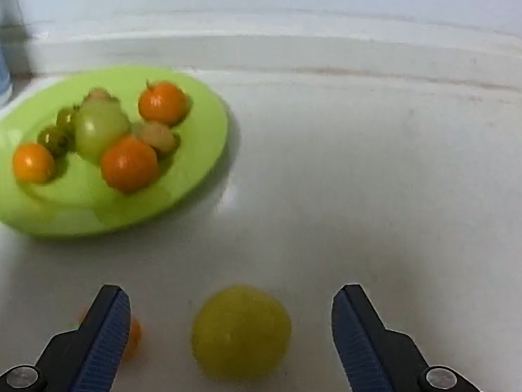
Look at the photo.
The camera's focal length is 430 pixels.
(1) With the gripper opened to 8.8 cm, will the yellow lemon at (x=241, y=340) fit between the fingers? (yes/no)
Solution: Yes.
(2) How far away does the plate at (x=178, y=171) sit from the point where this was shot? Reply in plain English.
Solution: Along the camera's viewing axis, the plate at (x=178, y=171) is 32.1 cm out.
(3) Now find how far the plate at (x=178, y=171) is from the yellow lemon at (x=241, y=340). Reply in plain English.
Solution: distance from the yellow lemon at (x=241, y=340) to the plate at (x=178, y=171) is roughly 15.7 cm
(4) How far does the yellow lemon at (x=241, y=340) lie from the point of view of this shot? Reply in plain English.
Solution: The yellow lemon at (x=241, y=340) lies at roughly 19.3 cm from the camera.
